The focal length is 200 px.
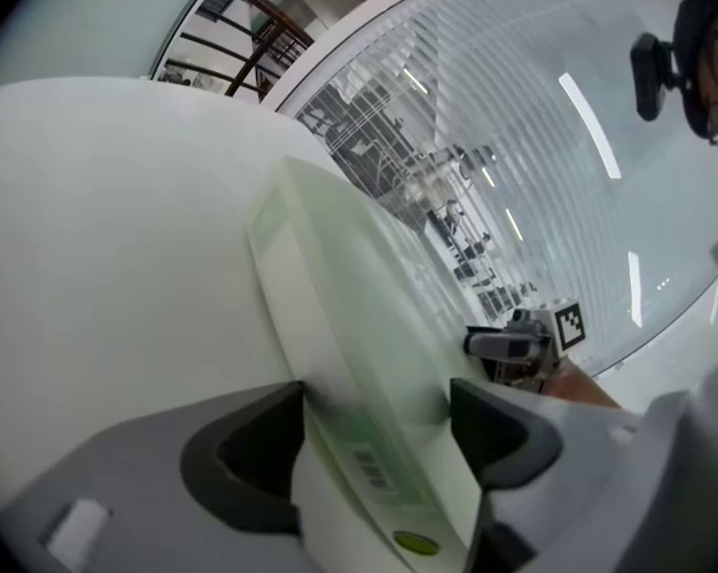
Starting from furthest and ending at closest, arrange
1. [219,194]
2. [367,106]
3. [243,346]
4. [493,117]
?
[367,106]
[493,117]
[219,194]
[243,346]

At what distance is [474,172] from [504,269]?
8.49 inches

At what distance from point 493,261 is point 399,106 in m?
0.372

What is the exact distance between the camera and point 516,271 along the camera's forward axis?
367 millimetres

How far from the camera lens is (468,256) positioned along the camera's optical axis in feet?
1.293

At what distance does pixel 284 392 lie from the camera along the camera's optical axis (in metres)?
0.064

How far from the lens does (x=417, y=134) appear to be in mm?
323

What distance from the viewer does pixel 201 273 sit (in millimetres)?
92

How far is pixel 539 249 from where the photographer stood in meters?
0.328

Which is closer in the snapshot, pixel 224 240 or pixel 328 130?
pixel 224 240

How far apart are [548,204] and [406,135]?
0.314 meters

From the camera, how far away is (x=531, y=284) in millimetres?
364

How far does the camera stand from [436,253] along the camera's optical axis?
0.413 meters

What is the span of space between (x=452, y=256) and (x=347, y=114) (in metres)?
0.373

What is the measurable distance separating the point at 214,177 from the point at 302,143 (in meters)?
0.218

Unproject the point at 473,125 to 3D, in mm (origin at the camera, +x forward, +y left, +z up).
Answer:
(280, -208, 302)

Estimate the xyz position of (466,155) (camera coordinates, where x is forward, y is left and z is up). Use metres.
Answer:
(0.311, -0.200, 0.249)

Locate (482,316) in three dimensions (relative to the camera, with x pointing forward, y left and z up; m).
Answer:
(0.440, -0.303, -0.075)

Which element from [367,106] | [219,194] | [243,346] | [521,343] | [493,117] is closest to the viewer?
[243,346]

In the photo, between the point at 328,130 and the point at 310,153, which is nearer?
the point at 310,153

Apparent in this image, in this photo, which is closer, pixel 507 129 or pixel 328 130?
pixel 507 129

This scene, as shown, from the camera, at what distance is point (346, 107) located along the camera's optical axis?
333mm

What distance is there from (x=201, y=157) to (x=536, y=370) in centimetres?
40.2
